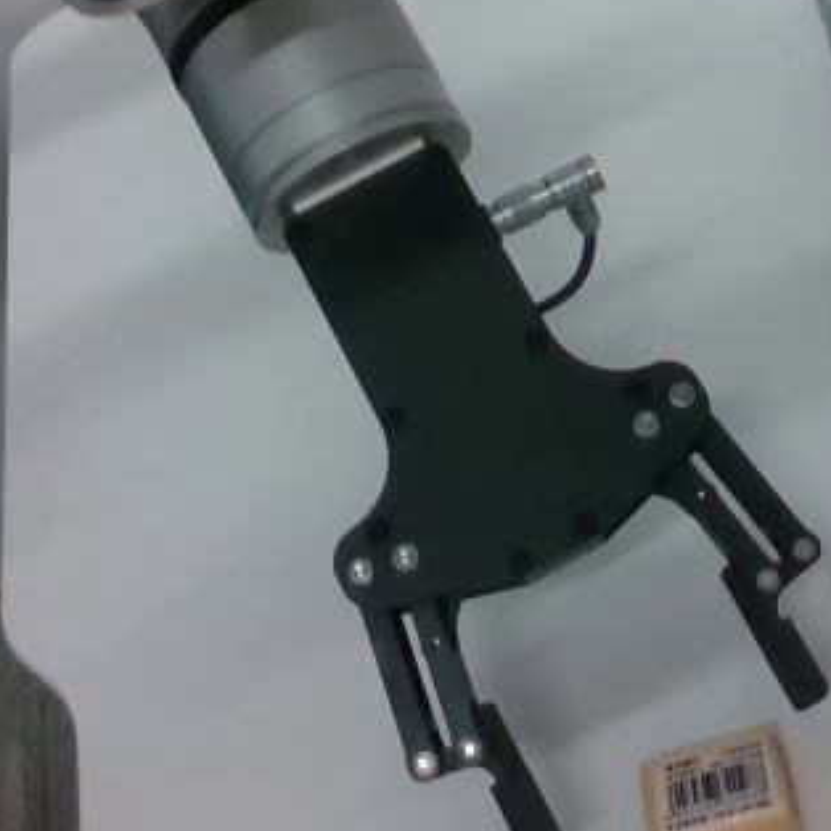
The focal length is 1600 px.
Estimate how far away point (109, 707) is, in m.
0.448
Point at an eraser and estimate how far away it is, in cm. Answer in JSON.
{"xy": [734, 805], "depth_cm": 34.4}
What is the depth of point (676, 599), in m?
0.403
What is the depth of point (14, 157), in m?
0.700
